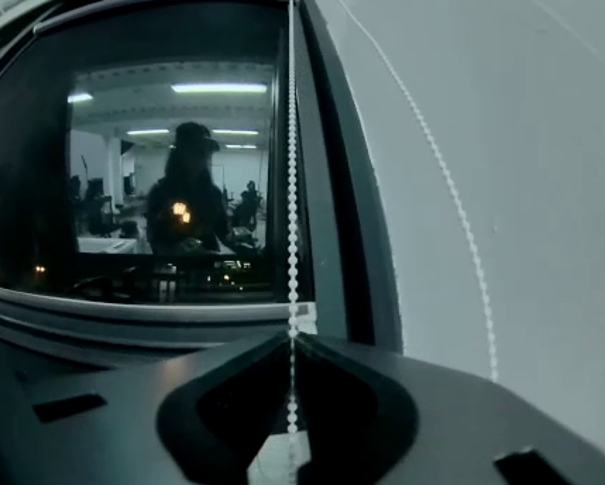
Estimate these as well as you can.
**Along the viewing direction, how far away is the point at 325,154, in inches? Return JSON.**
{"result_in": 9.4}

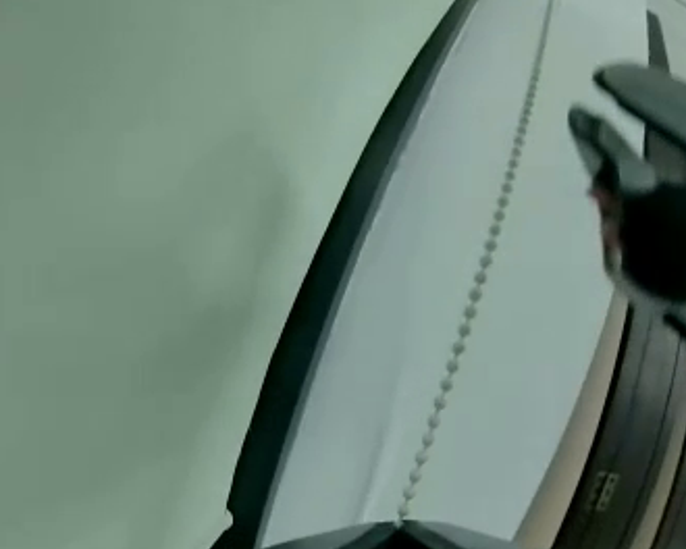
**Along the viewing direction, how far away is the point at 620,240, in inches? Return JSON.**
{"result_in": 5.2}

